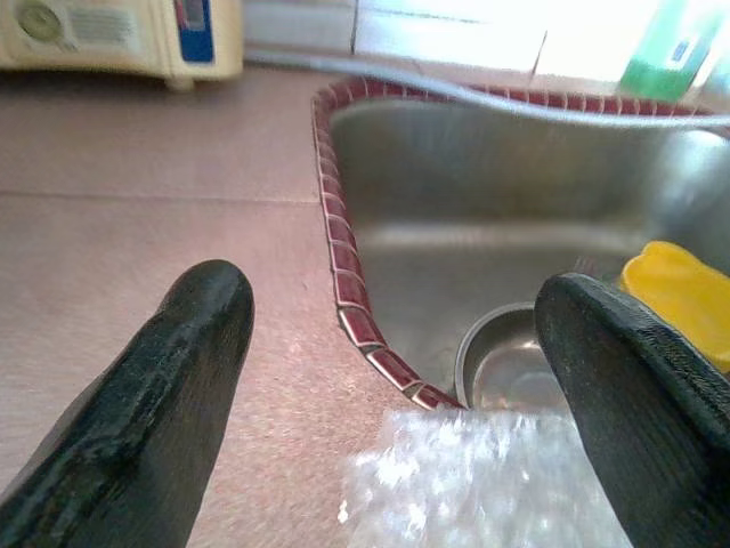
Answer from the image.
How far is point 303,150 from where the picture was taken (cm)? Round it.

28 centimetres.

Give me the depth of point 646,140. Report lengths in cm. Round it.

44 centimetres.

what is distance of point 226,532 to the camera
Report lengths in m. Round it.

0.12 metres.

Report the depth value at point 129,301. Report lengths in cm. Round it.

17 centimetres.

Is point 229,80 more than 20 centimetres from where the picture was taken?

Yes.

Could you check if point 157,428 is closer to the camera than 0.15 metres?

Yes.

